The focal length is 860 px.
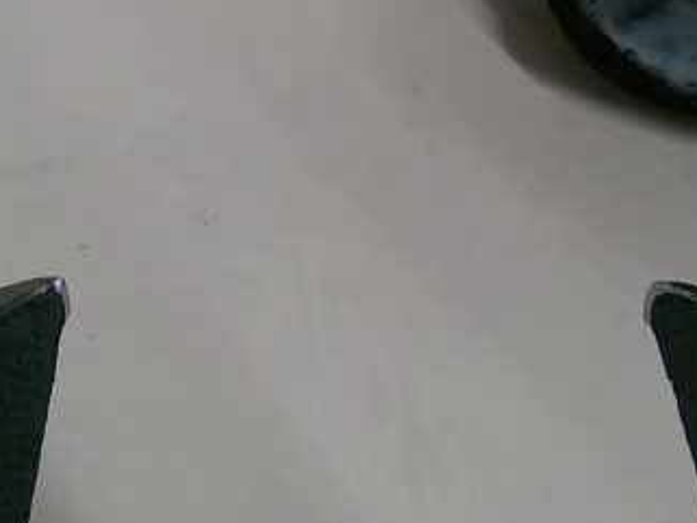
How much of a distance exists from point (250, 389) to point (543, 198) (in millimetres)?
103

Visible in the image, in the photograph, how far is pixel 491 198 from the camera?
9.68 inches

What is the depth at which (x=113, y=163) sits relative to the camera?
23.4 centimetres

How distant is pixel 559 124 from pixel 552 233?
4.0cm

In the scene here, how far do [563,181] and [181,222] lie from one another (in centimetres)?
11.0

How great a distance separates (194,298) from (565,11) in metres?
0.15

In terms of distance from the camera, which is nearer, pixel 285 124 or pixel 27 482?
pixel 27 482

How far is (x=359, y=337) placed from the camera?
0.708 feet

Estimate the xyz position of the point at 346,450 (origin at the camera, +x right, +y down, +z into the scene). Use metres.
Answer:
(-0.001, 0.043, 0.199)

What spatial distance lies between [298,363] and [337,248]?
0.04 m

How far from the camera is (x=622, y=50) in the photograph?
0.875 ft

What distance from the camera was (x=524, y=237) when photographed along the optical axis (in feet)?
0.79

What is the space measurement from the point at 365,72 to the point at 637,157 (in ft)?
0.28

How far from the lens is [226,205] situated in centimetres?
22.9

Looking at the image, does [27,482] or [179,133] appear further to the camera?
[179,133]

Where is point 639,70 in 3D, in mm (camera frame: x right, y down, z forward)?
(89, -59, 268)

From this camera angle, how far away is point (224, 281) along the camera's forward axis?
0.22 metres

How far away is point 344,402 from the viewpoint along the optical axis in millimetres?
205

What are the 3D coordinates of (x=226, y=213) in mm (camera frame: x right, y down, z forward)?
(-33, -13, 227)

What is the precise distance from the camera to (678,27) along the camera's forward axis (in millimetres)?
260
